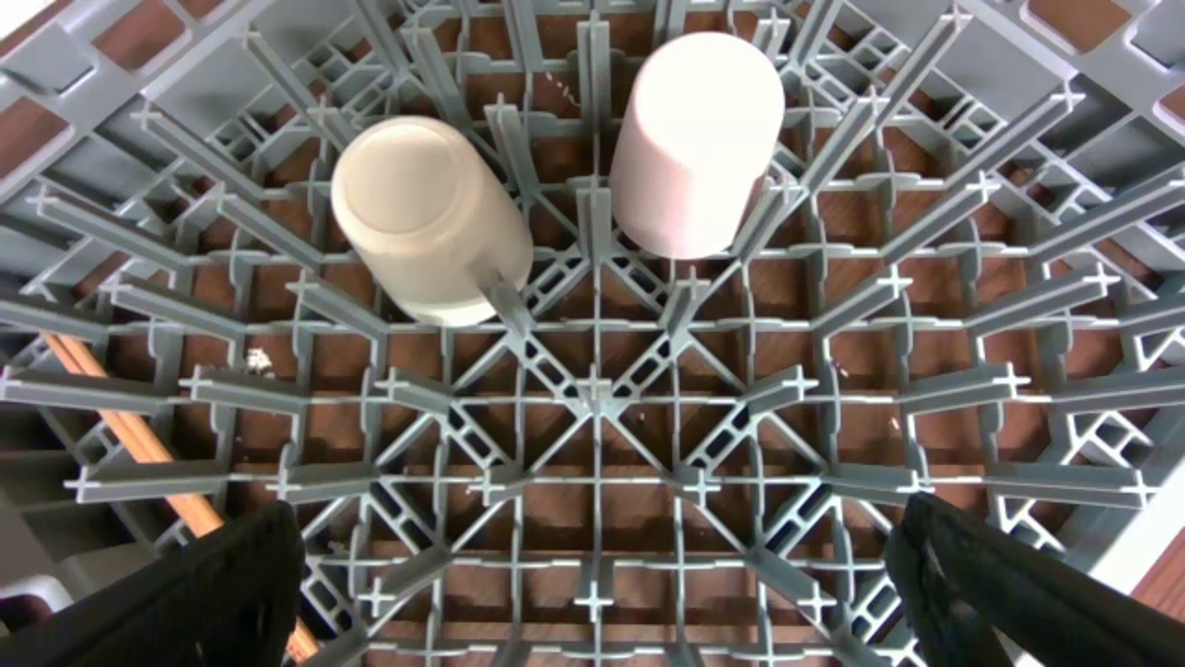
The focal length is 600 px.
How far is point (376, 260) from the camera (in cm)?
22.7
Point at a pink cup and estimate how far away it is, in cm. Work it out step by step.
Location: (695, 138)
Edge pixels: (623, 126), (769, 166)
Apparent span = sqrt((769 - 623)**2 + (166 - 126)**2) = 151 px
True span ~ 5.8 cm
Depth = focal length * true span / apparent span = 600 * 5.8 / 151 = 23.0 cm
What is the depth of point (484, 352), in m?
0.31
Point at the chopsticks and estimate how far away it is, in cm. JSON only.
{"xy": [137, 436], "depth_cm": 29.0}
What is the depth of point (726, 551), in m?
0.29
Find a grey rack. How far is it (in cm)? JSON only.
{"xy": [593, 388], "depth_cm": 27.0}
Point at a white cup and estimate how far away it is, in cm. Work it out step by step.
Location: (430, 219)
Edge pixels: (369, 268), (493, 175)
Apparent span = sqrt((493 - 369)**2 + (268 - 175)**2) = 155 px
True span ~ 6.0 cm
Depth = focal length * true span / apparent span = 600 * 6.0 / 155 = 23.2 cm
